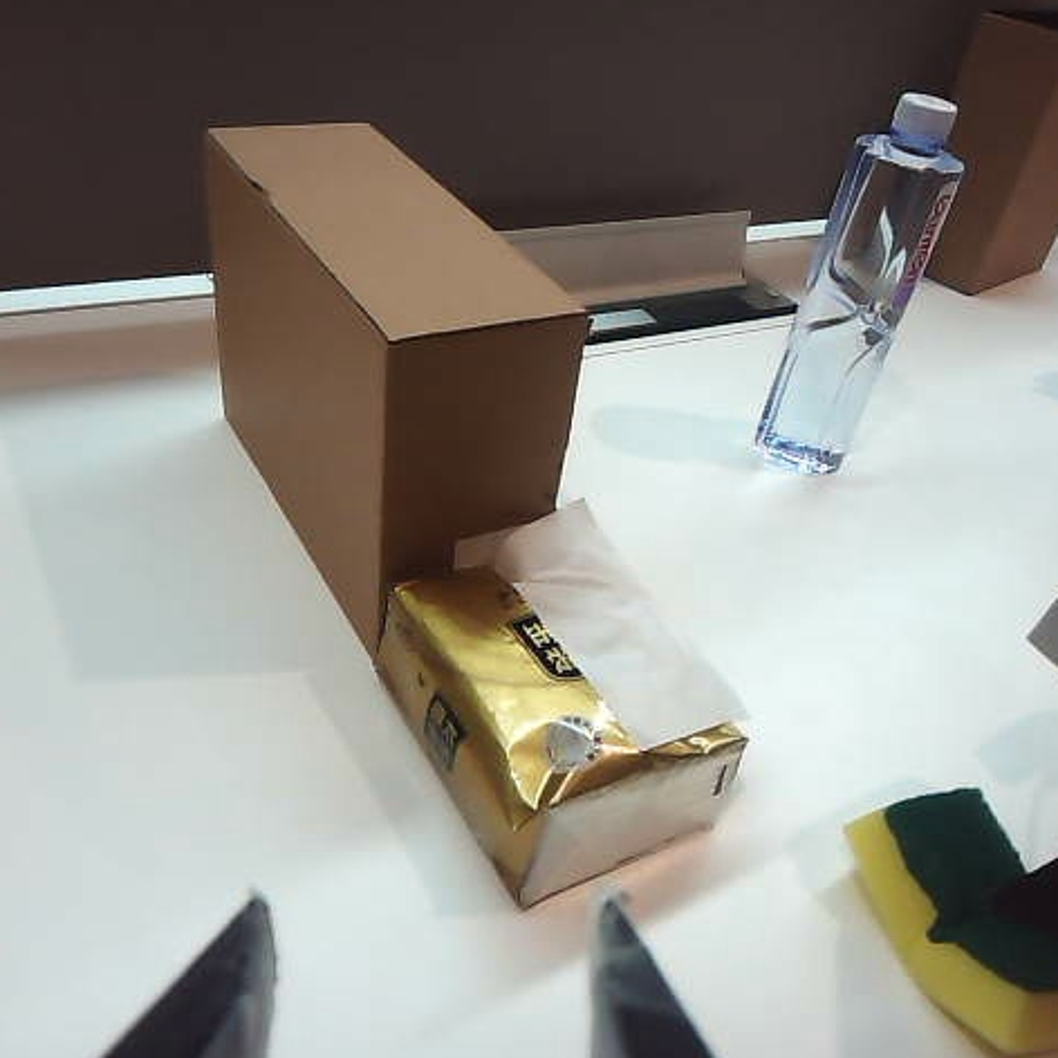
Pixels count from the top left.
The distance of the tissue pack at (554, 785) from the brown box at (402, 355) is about 16.9 cm.
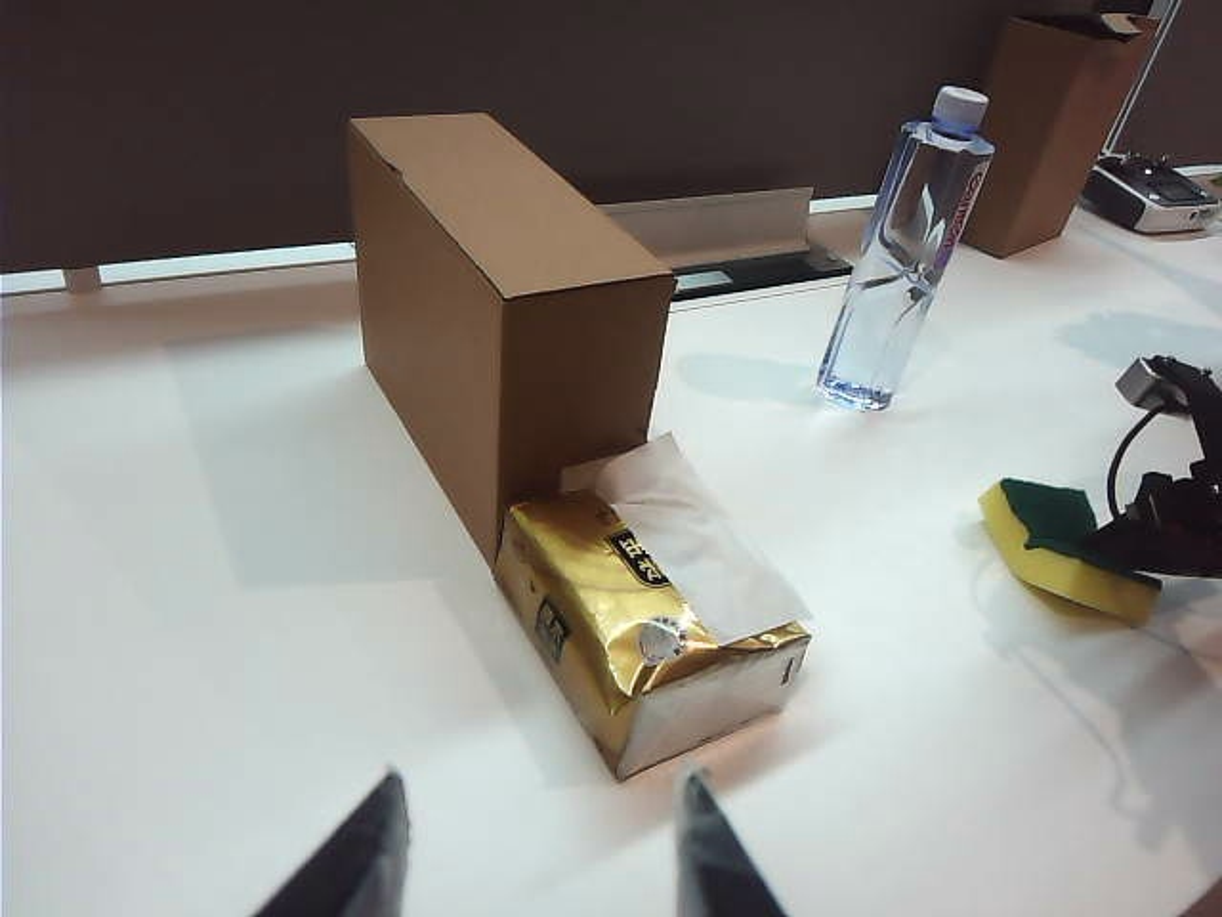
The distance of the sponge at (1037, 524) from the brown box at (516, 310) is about 35.9 cm.
